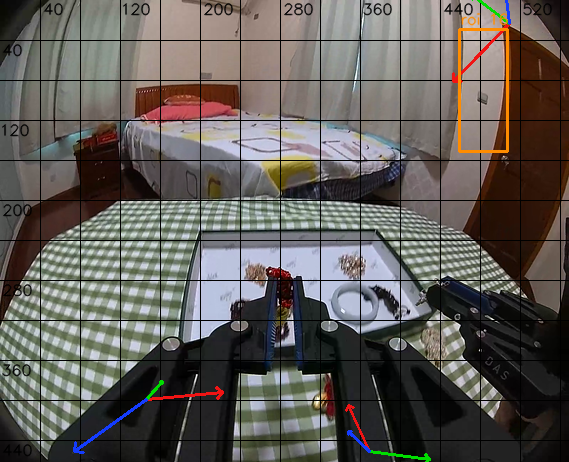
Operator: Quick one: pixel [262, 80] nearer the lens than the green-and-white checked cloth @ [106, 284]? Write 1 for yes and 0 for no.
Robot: 0
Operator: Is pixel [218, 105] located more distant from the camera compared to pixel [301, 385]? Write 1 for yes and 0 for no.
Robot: 1
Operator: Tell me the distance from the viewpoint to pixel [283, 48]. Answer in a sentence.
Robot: I'd say 1810 millimeters.
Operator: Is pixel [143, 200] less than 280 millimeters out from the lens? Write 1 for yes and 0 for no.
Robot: 0
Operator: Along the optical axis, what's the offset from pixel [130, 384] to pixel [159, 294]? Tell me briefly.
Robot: 223 millimeters, approximately.
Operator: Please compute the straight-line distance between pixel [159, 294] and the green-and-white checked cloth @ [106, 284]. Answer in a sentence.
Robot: My estimate is 103 millimeters.
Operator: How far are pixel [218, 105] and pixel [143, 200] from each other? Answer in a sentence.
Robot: I'd say 1902 millimeters.
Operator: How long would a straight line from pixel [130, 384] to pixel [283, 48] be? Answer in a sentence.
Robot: I'd say 2717 millimeters.
